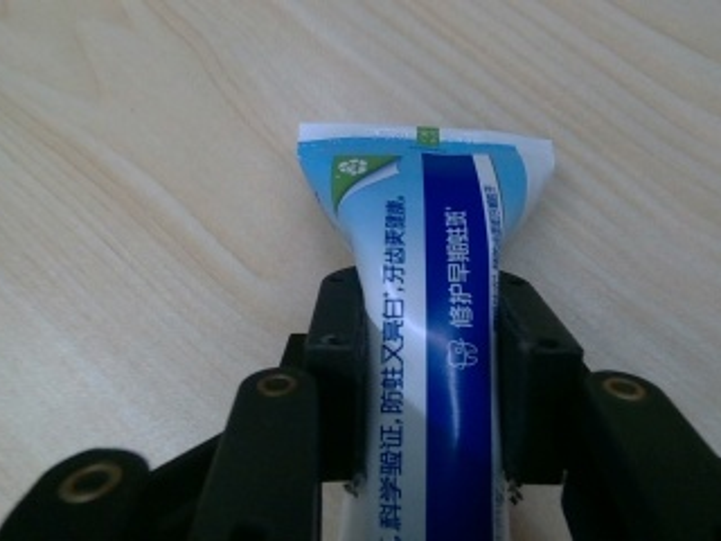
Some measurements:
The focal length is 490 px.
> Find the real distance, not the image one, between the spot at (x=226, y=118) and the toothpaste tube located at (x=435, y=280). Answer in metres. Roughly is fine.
Roughly 0.09 m
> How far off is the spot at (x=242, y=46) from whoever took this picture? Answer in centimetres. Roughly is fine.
Roughly 14 cm
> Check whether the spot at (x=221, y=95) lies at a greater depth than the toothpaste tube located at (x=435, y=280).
Yes
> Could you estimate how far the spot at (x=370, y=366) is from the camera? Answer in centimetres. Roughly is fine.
Roughly 8 cm
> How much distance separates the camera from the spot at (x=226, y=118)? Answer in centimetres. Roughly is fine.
Roughly 14 cm
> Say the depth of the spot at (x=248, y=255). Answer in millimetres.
Roughly 126 mm
